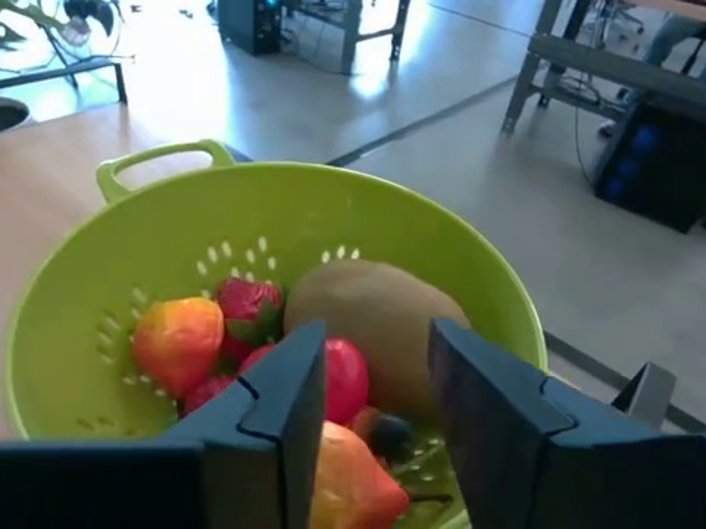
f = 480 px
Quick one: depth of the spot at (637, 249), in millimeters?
2118 mm
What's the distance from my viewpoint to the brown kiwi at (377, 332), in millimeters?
149 mm
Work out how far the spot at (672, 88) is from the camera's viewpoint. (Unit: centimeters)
206.3 cm
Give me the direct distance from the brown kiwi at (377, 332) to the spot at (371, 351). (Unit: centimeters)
0.6 cm
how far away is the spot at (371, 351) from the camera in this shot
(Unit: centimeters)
14.8 cm
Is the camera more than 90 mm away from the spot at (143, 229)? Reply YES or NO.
YES
